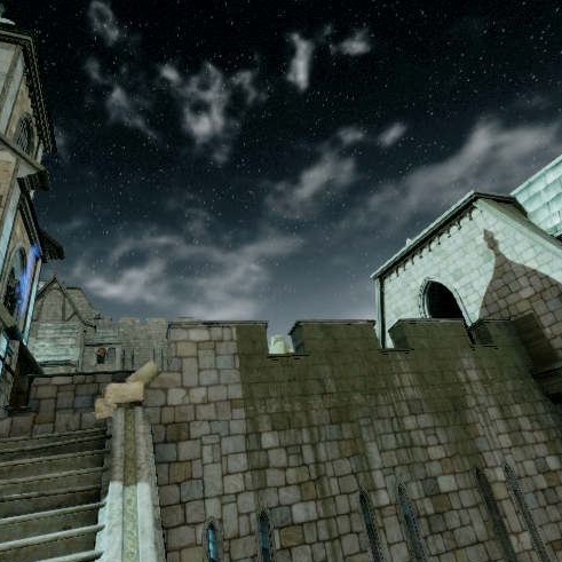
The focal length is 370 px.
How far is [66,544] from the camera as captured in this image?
4361 mm

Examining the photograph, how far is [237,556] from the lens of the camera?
6747mm

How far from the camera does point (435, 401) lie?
32.4ft

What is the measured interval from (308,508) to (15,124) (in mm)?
14679

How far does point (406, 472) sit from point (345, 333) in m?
3.30

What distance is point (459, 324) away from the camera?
11.5 metres

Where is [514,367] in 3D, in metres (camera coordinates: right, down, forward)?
(6.86, 2.53, 11.51)

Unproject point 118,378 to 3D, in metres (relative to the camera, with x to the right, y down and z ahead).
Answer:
(-4.69, 2.77, 10.45)

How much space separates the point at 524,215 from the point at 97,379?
14868mm

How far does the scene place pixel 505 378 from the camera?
36.6 feet

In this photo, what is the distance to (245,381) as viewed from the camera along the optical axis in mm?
8215

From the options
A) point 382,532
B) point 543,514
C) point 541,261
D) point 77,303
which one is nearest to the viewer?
point 382,532

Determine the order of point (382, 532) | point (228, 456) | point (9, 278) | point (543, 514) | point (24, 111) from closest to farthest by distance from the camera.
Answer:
1. point (228, 456)
2. point (382, 532)
3. point (543, 514)
4. point (9, 278)
5. point (24, 111)

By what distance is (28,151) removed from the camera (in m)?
13.8

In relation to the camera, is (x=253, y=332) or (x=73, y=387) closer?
(x=253, y=332)

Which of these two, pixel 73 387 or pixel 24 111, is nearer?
pixel 73 387

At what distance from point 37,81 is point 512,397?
19.6m

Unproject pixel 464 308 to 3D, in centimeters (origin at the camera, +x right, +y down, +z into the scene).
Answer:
(667, 96, 1401)

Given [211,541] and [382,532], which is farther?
[382,532]

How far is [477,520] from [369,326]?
15.5ft

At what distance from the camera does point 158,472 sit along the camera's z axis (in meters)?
6.84

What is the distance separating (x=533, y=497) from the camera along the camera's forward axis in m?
9.65

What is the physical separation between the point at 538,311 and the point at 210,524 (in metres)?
10.9
